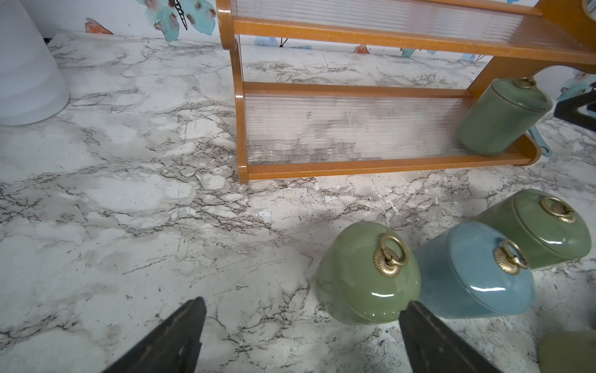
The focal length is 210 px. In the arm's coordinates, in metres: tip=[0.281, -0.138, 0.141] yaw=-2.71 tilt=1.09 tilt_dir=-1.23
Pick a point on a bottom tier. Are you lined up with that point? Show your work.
Bottom tier: at (360, 131)
Spot straight below the gripper: (279, 328)
Offset right in the picture ≈ 0.125 m
Offset up in the picture ≈ 0.272 m
Picture right, in the arm's axes = (cos(yaw), sin(yaw)) = (cos(-2.71), sin(-2.71)) = (-0.908, -0.418)
Picture up, in the arm's axes = (-sin(yaw), cos(yaw)) = (0.418, -0.908)
Move = offset right × picture right + offset up × picture up = 0.125 × (-0.908, -0.418) + 0.272 × (0.418, -0.908) = (0.000, -0.299) m
Target = tip + move = (0.281, -0.138) + (0.000, -0.299) = (0.281, -0.437) m
Length of the move = √(0.000² + (-0.299)²) = 0.299 m
Lined up (within 0.02 m)? 0.299 ≥ 0.02, so no
